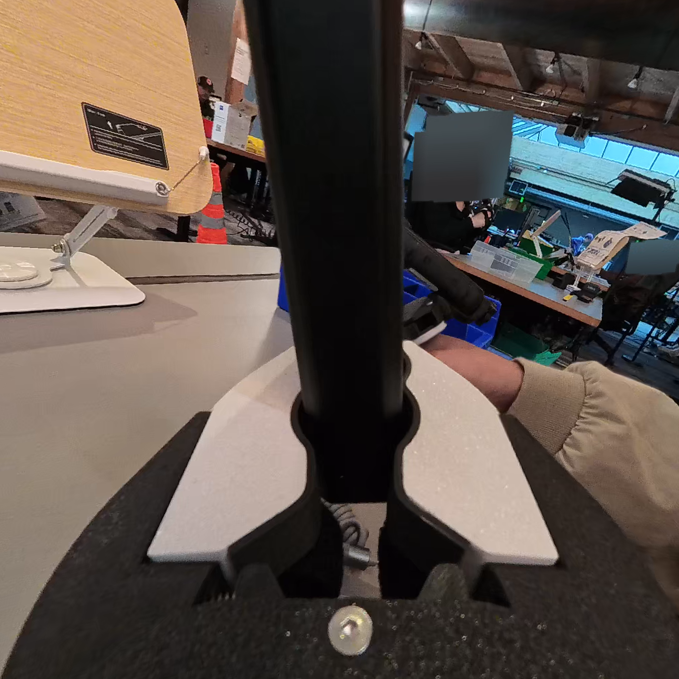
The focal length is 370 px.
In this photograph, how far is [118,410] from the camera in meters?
0.274

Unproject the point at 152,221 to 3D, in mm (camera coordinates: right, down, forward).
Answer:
(-1605, -991, 3371)

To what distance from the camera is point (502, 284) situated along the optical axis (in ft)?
5.279

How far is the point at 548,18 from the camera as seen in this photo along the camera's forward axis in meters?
3.509

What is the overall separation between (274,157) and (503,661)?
0.081 meters

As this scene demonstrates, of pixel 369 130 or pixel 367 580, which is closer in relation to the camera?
pixel 369 130

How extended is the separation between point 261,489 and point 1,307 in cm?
40.0

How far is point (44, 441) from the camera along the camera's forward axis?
232mm

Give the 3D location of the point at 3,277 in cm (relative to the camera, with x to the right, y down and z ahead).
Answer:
(-32.3, -5.6, 37.8)

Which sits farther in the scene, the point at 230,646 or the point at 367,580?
the point at 367,580

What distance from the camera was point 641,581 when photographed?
52 millimetres

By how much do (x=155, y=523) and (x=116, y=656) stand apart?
23mm

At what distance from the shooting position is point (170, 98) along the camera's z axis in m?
0.413

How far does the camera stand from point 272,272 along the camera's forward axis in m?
0.706

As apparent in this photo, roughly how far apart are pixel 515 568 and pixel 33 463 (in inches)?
10.42

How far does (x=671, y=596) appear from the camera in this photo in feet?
0.873

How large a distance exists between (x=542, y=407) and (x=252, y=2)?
0.340 metres

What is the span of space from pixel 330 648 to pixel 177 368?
0.335 meters

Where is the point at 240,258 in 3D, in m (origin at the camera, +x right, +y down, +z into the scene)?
(-0.187, -0.148, 0.729)

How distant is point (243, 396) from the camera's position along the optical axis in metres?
0.099
